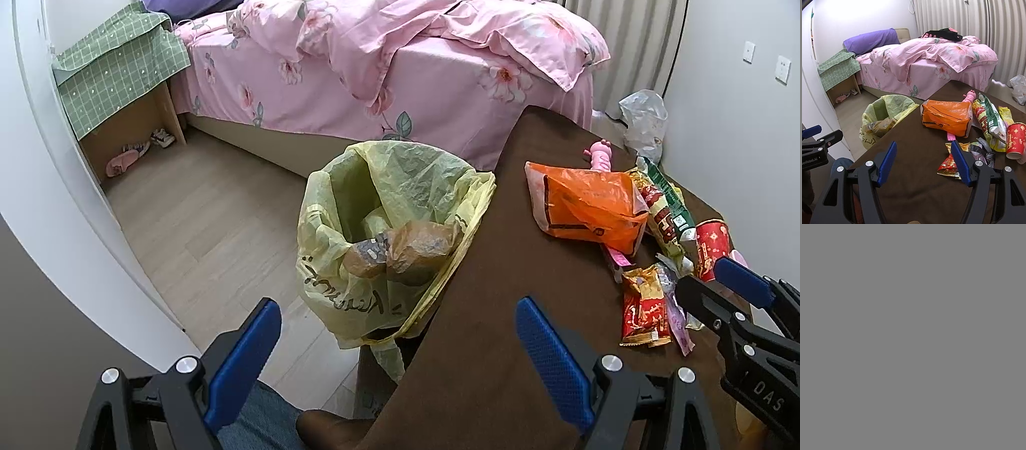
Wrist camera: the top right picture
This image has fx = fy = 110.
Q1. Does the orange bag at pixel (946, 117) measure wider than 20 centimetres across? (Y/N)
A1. N

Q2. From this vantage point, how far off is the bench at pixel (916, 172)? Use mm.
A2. 207 millimetres

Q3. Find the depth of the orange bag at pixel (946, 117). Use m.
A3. 0.263 metres

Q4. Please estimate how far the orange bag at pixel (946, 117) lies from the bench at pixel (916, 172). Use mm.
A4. 149 millimetres

